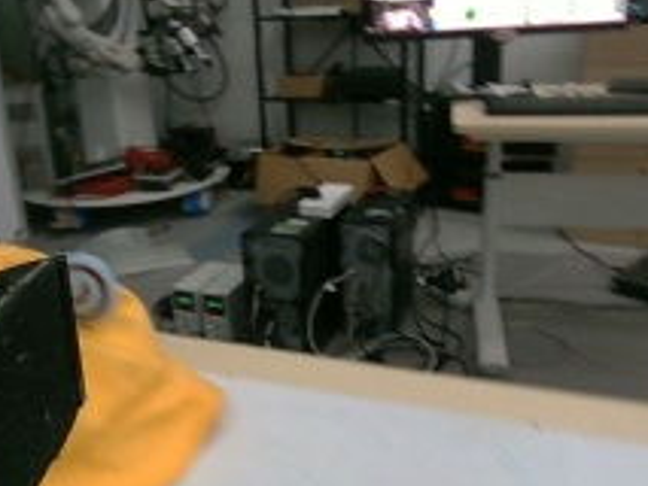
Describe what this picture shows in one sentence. A slightly blurry view across a pale tabletop with yellow fabric on it, looking out over a cluttered workspace with electronic equipment on the floor.
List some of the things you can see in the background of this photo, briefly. Desk, computer towers, cardboard box, shelving, cables
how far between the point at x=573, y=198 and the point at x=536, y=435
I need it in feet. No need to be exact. approx. 5 feet
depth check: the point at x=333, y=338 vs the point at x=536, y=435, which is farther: the point at x=333, y=338
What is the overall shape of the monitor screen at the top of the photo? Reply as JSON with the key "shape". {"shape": "rectangular"}
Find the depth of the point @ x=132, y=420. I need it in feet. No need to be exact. approx. 1 foot
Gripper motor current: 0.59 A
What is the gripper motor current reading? 0.59 A
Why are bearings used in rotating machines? They support the moving parts and reduce friction so that they turn smoothly.
